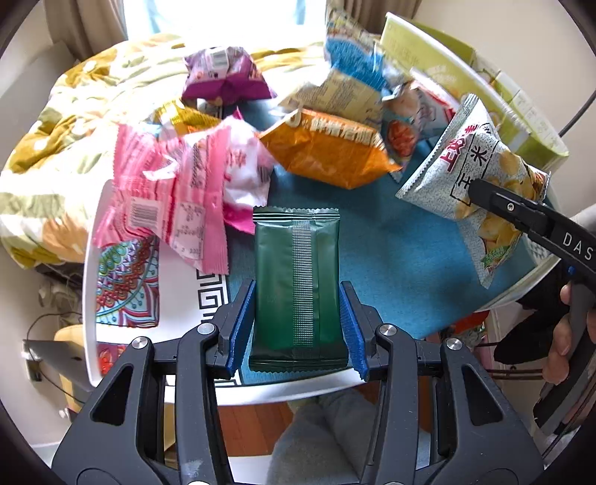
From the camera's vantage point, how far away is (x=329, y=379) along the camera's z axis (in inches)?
5.58

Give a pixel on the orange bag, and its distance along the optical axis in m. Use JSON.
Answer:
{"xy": [328, 153], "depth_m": 0.165}

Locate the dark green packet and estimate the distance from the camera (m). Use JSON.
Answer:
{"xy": [297, 284], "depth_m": 0.109}

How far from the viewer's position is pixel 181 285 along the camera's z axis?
168 millimetres

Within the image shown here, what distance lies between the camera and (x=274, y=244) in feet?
0.37

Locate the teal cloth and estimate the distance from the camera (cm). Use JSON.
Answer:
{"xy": [391, 269], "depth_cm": 18.4}

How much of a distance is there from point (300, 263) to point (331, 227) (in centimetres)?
2.4

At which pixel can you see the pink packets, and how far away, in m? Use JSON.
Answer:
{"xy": [175, 194], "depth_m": 0.137}

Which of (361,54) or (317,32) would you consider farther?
(317,32)

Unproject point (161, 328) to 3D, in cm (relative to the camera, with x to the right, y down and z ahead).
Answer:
(-11.1, 8.1, 15.0)

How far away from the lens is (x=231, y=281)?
17.3 cm

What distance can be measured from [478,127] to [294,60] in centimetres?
72.3

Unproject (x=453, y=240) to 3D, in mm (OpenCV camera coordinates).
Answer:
(162, 12, 200)

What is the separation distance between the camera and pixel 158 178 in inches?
5.13

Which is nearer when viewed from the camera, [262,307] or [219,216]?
[262,307]

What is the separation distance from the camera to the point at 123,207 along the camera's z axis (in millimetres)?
125

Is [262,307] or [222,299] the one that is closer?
[262,307]

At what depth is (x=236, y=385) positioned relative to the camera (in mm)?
135

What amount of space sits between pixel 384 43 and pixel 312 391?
455 mm

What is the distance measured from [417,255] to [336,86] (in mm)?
166

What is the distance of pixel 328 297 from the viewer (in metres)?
0.11
